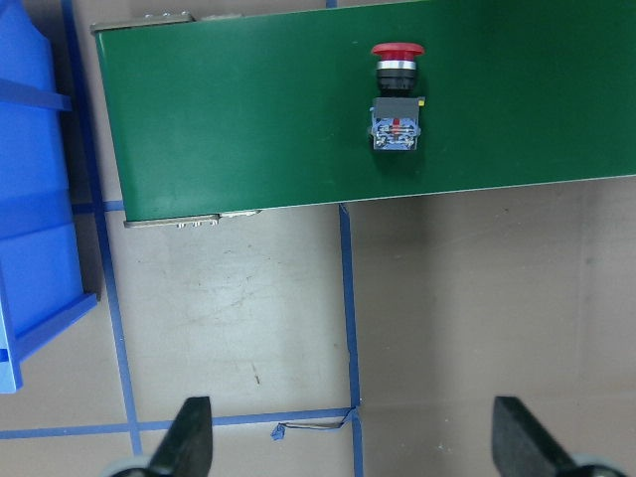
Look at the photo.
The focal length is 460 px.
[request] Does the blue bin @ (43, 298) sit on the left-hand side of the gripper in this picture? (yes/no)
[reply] Yes
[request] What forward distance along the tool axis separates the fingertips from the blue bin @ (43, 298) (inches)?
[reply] Close to 9.0 in.
